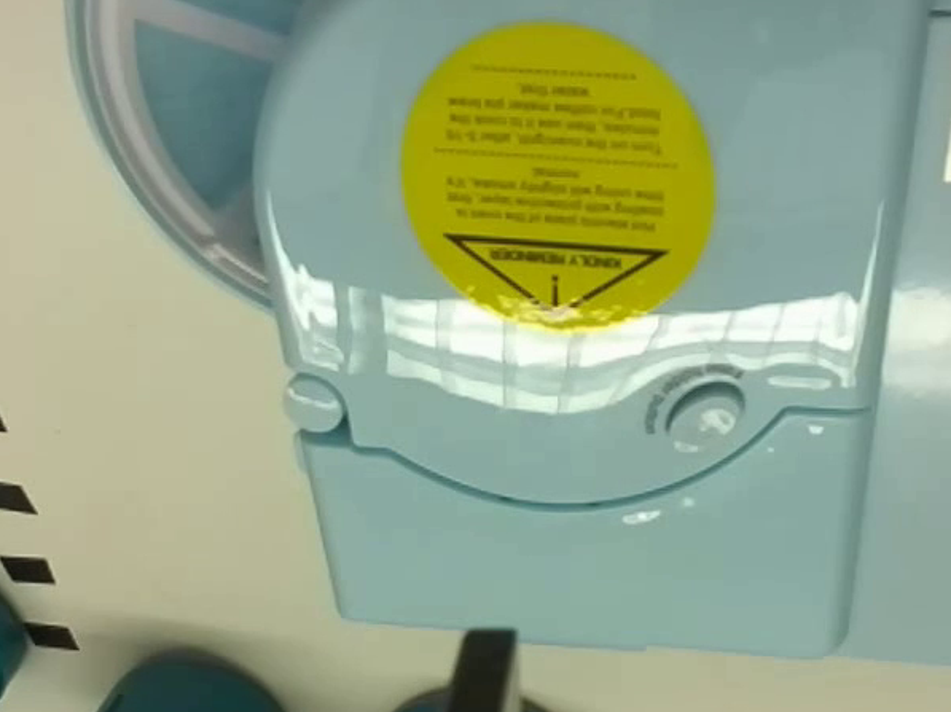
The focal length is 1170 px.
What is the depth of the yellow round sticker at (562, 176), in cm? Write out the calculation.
Physical size ≈ 6.4 cm
Edge pixels: (402, 176), (712, 176)
Size in pixels = 712 − 402 = 310 px
Distance from the camera = focal length × physical size / size in pixels = 1170 × 6.4 / 310 = 24.2 cm
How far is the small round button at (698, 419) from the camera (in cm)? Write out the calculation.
Physical size ≈ 1.9 cm
Edge pixels: (667, 433), (743, 399)
Size in pixels = √((743 − 667)² + (433 − 399)²) = 83 px
Distance from the camera = focal length × physical size / size in pixels = 1170 × 1.9 / 83 = 26.8 cm
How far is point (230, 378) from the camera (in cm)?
53.0
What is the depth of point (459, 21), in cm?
22.1
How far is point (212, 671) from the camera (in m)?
0.65
